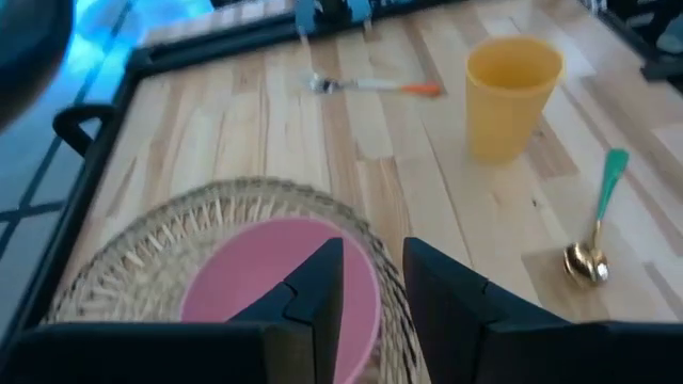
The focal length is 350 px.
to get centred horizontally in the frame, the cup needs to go left.
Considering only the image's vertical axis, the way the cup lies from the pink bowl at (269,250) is up.
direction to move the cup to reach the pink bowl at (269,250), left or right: left
